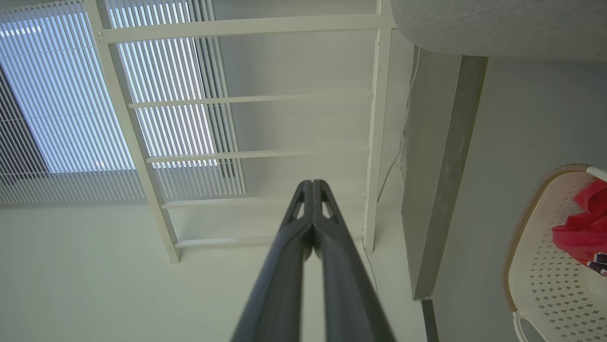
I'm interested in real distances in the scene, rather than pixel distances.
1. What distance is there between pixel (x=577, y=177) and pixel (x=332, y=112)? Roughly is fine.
0.80 meters.
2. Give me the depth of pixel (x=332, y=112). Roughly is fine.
1.03 meters.
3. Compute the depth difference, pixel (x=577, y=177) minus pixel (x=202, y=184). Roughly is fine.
-0.73 meters.
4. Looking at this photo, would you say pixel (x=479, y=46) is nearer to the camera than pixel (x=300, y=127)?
Yes.
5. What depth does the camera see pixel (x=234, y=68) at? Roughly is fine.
0.94 meters.
